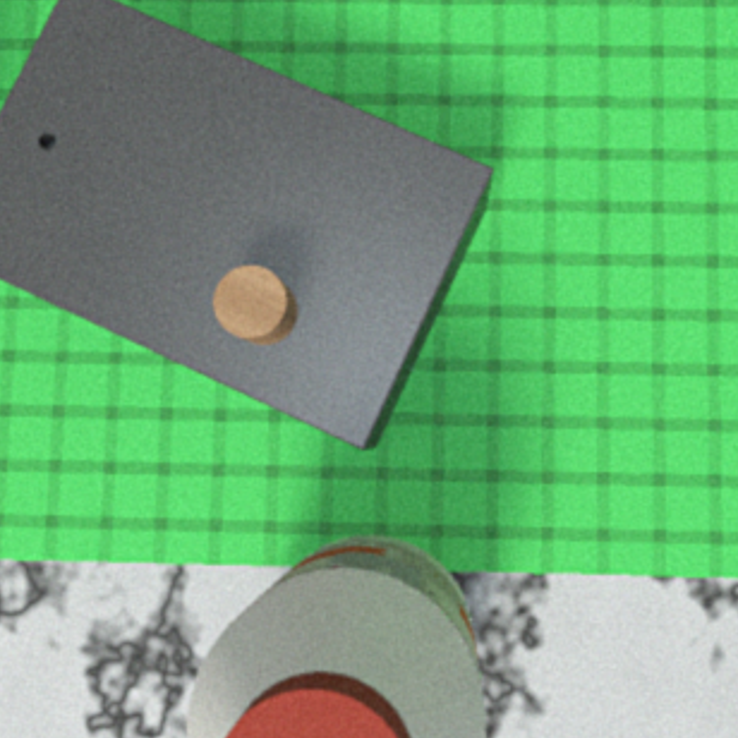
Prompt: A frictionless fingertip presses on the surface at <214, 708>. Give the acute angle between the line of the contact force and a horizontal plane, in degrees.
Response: 29

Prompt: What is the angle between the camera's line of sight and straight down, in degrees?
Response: 5

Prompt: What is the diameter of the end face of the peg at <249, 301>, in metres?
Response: 0.015

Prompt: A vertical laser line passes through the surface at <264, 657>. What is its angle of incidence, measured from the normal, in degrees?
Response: 61

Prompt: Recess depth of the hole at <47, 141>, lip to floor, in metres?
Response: 0.006

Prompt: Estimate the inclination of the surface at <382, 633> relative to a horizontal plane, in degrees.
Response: 61

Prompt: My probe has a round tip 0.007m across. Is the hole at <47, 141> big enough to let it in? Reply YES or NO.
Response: NO

